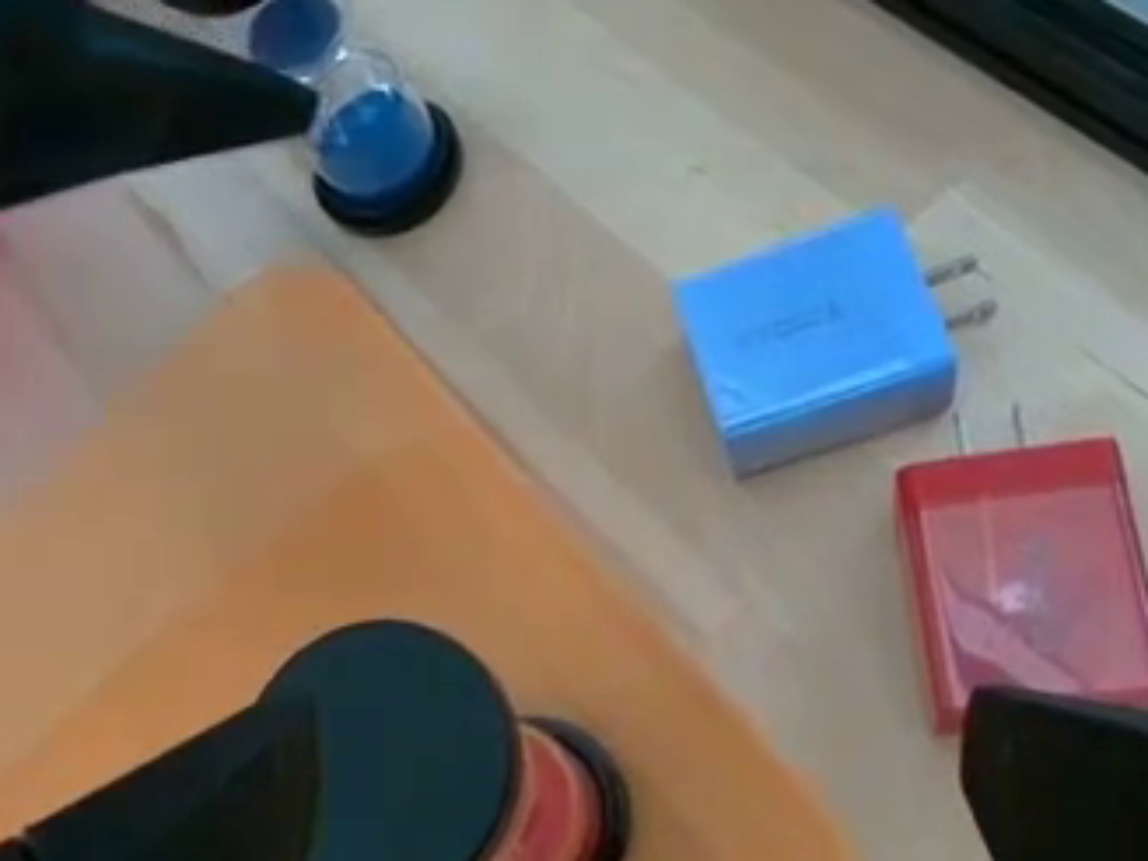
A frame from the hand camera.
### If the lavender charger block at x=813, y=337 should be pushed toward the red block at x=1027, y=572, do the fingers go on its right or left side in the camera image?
Left

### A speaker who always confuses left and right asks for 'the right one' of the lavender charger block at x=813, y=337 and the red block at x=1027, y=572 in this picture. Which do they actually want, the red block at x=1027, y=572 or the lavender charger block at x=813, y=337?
The lavender charger block

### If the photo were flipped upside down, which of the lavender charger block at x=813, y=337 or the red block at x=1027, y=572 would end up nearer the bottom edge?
The lavender charger block

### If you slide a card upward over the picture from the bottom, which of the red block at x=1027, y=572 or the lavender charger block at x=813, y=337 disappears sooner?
The red block

